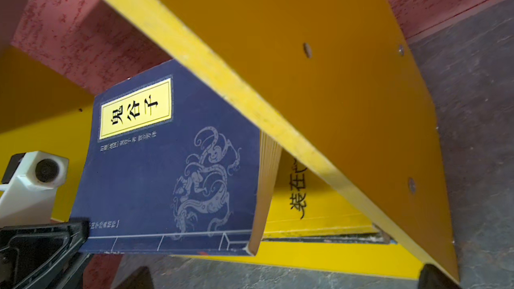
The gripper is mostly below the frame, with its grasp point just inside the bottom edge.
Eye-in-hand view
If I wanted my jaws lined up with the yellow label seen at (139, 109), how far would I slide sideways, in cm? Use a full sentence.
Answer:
To be in line with the yellow label seen at (139, 109), the fingertips should slide 11.4 centimetres to the left.
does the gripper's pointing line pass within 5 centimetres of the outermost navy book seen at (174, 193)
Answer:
No
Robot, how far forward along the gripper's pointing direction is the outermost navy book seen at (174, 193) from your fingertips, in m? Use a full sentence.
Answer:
Counting only the direction the gripper points, the outermost navy book seen at (174, 193) is ahead of the jaw tips by 0.080 metres.
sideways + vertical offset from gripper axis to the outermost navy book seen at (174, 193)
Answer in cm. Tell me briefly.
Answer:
Go 6.8 centimetres to the left and 2.7 centimetres down.
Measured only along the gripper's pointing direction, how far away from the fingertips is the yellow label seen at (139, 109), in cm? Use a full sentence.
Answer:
The approach depth from the fingertips to the yellow label seen at (139, 109) is about 14.5 centimetres.
